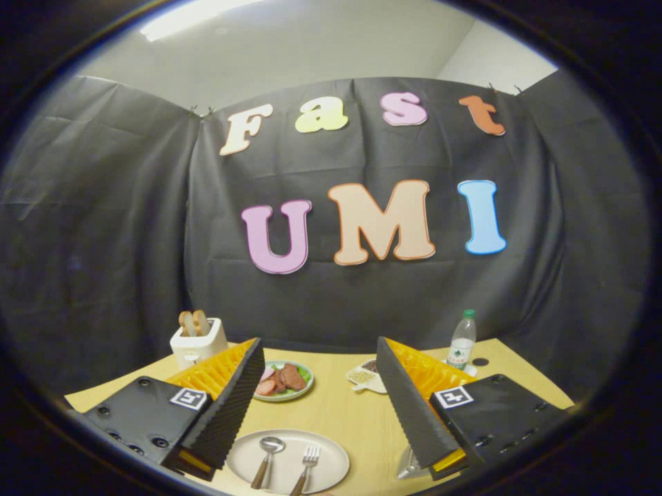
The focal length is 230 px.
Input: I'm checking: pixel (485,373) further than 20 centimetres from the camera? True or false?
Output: true
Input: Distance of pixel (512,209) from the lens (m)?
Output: approximately 0.675 metres
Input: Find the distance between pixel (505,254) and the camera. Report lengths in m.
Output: approximately 0.673 metres
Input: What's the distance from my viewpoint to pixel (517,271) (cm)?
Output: approximately 65.0 centimetres
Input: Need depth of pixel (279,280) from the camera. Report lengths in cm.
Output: approximately 85.8 centimetres
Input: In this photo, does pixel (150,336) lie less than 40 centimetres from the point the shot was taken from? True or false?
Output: false
